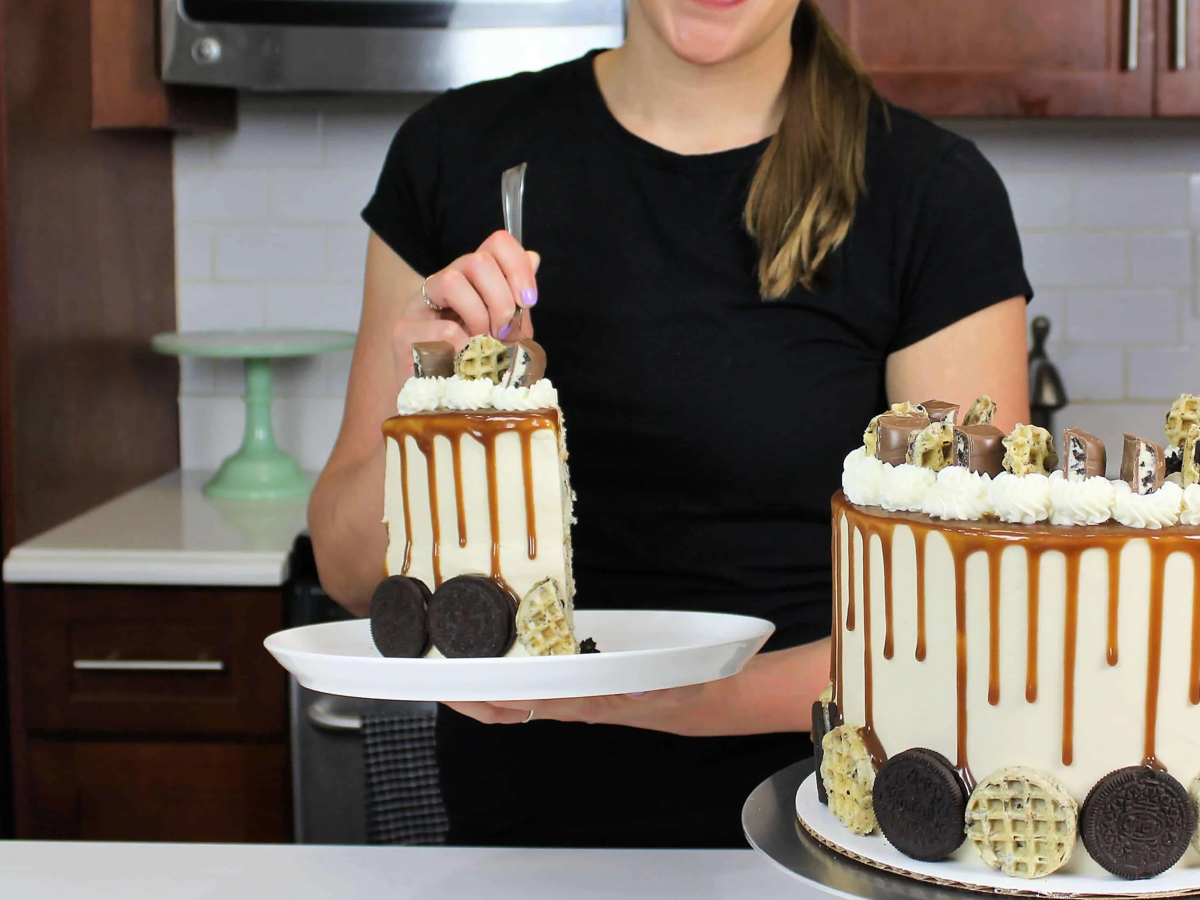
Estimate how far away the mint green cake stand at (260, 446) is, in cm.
273.2
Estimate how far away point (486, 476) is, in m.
1.193
